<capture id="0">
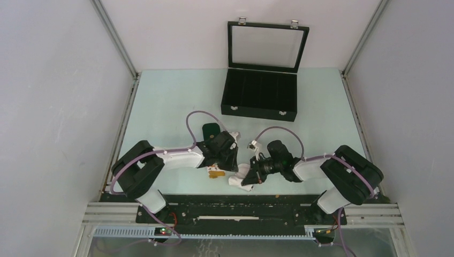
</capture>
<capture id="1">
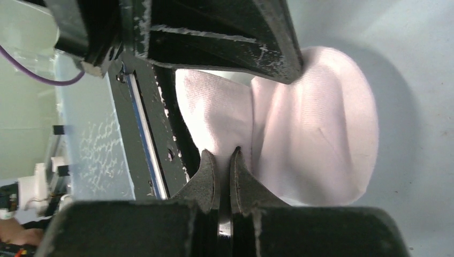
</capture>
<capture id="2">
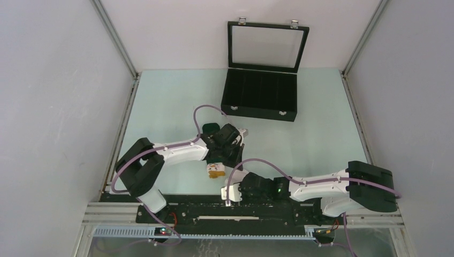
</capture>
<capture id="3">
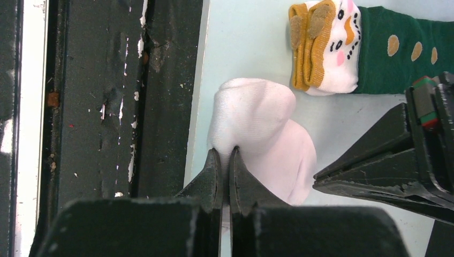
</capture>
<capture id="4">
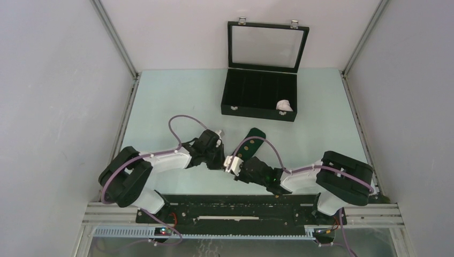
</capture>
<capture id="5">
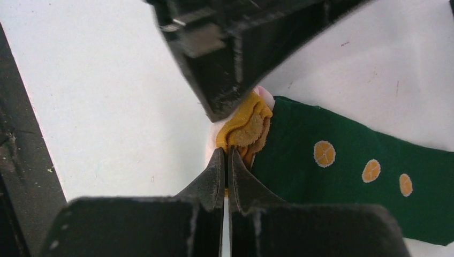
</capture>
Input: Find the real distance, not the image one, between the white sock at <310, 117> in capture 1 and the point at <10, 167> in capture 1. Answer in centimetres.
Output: Best guess: 181.6 centimeters.
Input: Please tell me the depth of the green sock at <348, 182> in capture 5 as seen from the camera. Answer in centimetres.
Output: It's roughly 17.2 centimeters from the lens.
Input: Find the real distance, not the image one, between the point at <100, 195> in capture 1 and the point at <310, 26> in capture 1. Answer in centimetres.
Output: approx 42.9 centimeters
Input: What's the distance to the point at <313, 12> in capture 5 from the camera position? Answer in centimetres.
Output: Close to 9.3 centimeters.
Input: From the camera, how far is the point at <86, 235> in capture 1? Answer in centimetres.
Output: Roughly 3.1 centimeters.
